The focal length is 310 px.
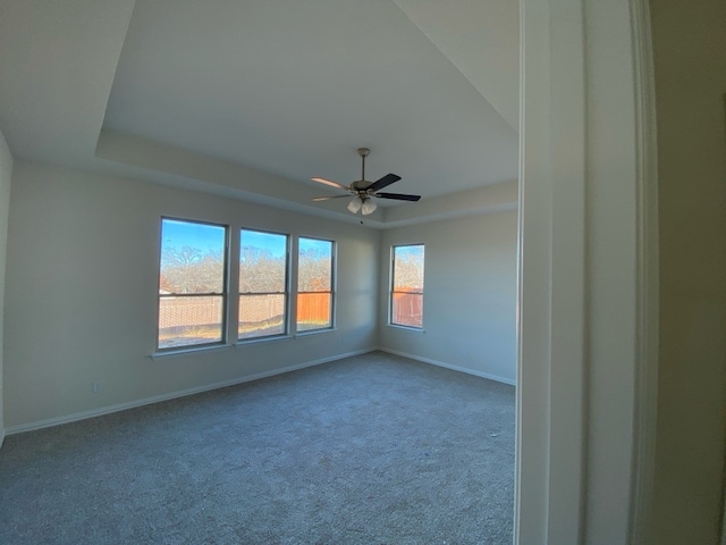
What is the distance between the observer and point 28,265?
118 inches

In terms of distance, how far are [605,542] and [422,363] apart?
5.42 meters

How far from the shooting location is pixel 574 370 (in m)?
0.43

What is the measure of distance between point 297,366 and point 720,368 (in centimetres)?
509

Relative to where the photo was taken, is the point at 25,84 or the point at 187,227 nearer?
the point at 25,84

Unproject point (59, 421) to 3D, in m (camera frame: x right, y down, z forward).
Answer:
(-3.08, 1.51, 3.11)

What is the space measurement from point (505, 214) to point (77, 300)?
555cm

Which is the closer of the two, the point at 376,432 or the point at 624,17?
the point at 624,17

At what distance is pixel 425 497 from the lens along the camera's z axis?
85.6 inches

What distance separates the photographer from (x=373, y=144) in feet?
10.3

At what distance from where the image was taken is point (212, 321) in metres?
4.27

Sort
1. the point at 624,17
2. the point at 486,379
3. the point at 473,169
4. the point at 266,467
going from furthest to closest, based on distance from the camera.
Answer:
1. the point at 486,379
2. the point at 473,169
3. the point at 266,467
4. the point at 624,17

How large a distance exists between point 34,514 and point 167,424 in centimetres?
121

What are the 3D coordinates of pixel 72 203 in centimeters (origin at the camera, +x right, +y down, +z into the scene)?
(-305, -72, 321)

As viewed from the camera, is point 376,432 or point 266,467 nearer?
point 266,467

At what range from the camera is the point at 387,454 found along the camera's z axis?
270cm

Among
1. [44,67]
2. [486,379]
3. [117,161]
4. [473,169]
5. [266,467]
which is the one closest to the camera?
[44,67]

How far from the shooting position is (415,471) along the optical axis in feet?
8.09

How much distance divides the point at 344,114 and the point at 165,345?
351 cm

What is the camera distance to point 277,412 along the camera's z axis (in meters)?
3.48

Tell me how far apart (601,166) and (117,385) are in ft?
15.0

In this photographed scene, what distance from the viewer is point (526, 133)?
0.49m

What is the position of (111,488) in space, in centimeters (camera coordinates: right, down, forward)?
(-180, 155, 219)
